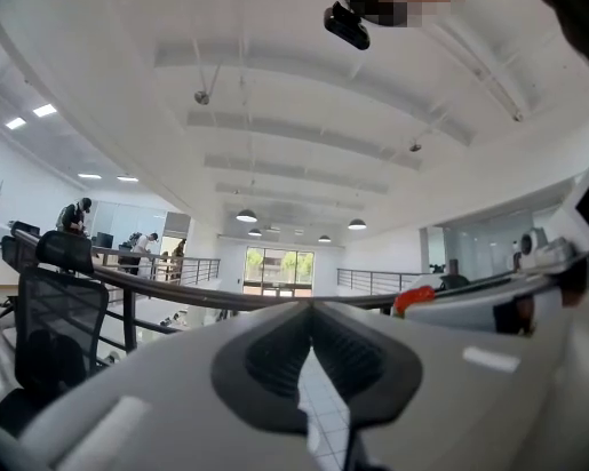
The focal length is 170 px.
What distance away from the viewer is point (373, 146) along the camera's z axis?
10.943ft

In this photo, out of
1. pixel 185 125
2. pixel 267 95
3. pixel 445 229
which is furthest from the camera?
pixel 445 229

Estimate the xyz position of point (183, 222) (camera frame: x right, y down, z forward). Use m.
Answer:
(-3.403, -0.343, 4.815)

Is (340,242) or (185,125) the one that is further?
(340,242)

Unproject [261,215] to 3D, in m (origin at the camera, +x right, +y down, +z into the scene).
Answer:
(-1.305, -0.774, 6.664)

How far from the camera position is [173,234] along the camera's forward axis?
4759 mm

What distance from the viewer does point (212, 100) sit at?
2.34 metres

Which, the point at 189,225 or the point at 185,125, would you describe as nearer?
the point at 185,125

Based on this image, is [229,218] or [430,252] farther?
[229,218]

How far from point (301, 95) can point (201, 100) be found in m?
1.58

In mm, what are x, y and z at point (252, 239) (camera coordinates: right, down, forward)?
(-1687, 173, 6808)

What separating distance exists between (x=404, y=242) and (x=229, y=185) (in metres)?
5.70

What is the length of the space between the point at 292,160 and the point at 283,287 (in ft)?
16.26

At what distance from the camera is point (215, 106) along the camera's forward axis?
99.34 inches

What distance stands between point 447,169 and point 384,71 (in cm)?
288.9

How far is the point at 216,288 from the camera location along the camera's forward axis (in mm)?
5788

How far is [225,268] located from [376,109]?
22.128ft

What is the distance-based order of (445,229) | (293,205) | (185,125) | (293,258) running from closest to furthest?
(185,125) → (445,229) → (293,205) → (293,258)

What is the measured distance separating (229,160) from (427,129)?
459.3cm

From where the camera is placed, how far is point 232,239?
21.612 ft

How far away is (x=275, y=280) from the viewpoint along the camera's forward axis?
22.707 ft

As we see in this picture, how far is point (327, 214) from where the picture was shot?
6565mm

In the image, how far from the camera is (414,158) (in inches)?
133.94
